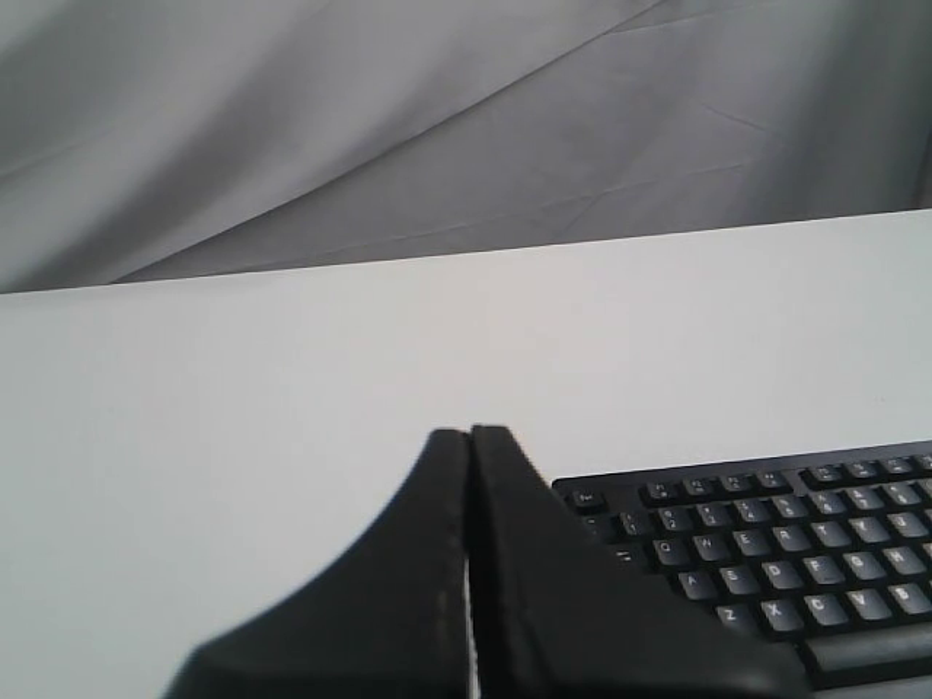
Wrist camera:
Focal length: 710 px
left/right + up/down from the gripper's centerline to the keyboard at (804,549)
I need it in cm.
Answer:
15.3 to the right; 14.2 down
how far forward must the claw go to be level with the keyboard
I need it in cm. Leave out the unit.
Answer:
17.0
